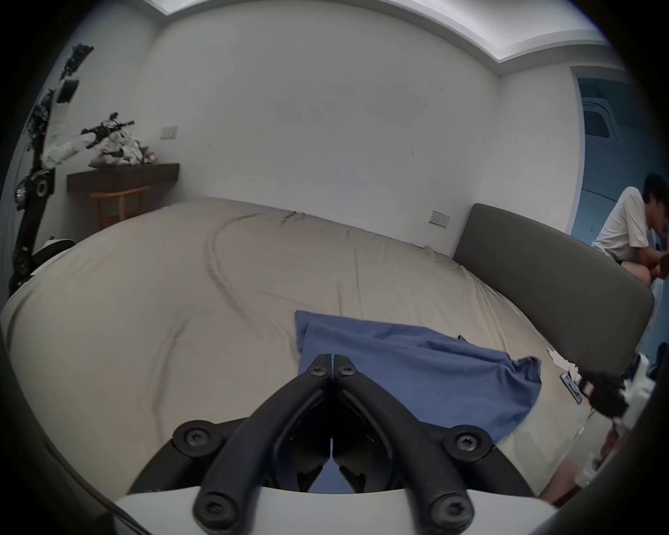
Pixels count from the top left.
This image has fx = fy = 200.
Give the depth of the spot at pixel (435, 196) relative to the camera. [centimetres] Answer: 126.7
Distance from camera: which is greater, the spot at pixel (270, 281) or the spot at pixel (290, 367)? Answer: spot at pixel (270, 281)
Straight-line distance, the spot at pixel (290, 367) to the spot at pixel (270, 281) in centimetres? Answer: 25.4
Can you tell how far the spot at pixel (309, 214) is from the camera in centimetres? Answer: 127.6
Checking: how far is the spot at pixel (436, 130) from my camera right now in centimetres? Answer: 105.1
